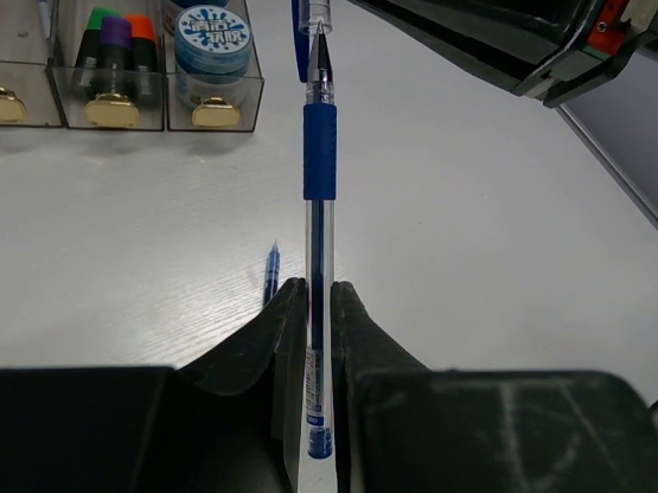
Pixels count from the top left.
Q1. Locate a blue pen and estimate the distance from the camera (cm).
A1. (319, 149), 14.3 centimeters

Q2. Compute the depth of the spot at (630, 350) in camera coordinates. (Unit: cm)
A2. about 43.1 centimeters

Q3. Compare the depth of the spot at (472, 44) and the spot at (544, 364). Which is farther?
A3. the spot at (544, 364)

